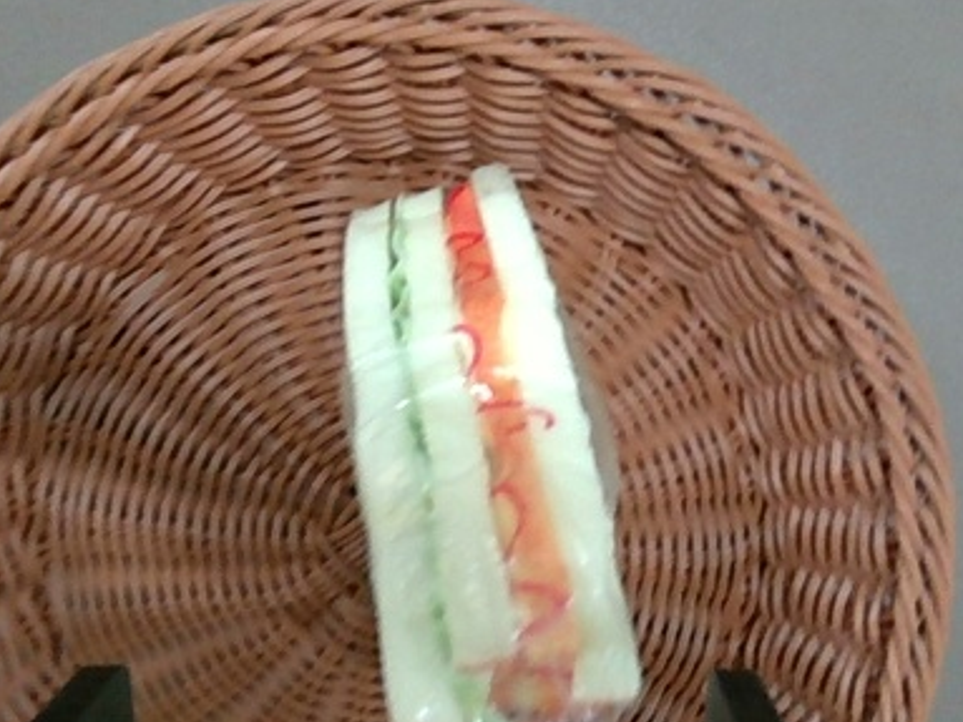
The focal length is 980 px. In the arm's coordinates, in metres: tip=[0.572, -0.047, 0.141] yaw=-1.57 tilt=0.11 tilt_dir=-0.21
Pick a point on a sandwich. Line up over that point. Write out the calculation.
Sandwich: at (481, 486)
Where the gripper would land: (431, 651)
Error right in the image ~ 0.010 m
Error up in the image ~ 0.028 m
Image right, in the arm's axes = (cos(yaw), sin(yaw)) = (cos(-1.57), sin(-1.57)) = (0.001, -1.000)
Image up, in the arm's axes = (-sin(yaw), cos(yaw)) = (1.000, 0.001)
Move = error right * image right + error up * image up = 0.010 * (0.001, -1.000) + 0.028 * (1.000, 0.001) = (0.028, -0.010) m
Goal = tip + move = (0.572, -0.047) + (0.028, -0.010) = (0.600, -0.057) m
Length of the move = sqrt(0.028**2 + (-0.010)**2) = 0.030 m
Already lined up (within 0.02 m)? 0.030 >= 0.02, so no
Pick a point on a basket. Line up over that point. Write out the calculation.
Basket: at (69, 388)
Where the gripper would land: (431, 651)
Error right in the image ~ -0.111 m
Error up in the image ~ 0.042 m
Image right, in the arm's axes = (cos(yaw), sin(yaw)) = (cos(-1.57), sin(-1.57)) = (0.001, -1.000)
Image up, in the arm's axes = (-sin(yaw), cos(yaw)) = (1.000, 0.001)
Move = error right * image right + error up * image up = -0.111 * (0.001, -1.000) + 0.042 * (1.000, 0.001) = (0.042, 0.111) m
Goal = tip + move = (0.572, -0.047) + (0.042, 0.111) = (0.614, 0.064) m
Length of the move = sqrt(0.042**2 + 0.111**2) = 0.119 m
Already lined up (within 0.02 m)? 0.119 >= 0.02, so no
